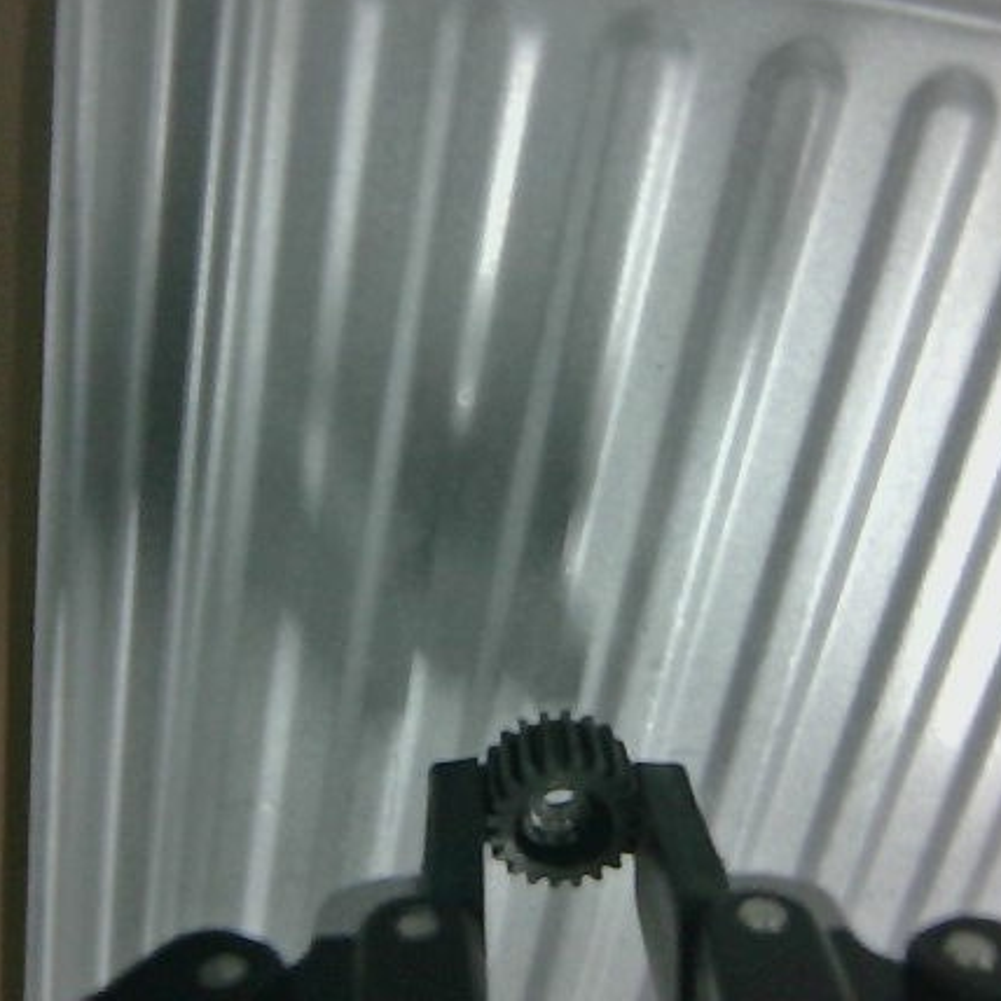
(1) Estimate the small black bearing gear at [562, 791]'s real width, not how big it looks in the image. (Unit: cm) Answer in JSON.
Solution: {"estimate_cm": 1.9}
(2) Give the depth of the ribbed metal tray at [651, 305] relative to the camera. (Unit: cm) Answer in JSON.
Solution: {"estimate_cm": 14.9}
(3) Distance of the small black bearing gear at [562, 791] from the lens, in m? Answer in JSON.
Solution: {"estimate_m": 0.149}
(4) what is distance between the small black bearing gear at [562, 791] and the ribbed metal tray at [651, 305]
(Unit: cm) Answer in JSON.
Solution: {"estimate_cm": 6.8}
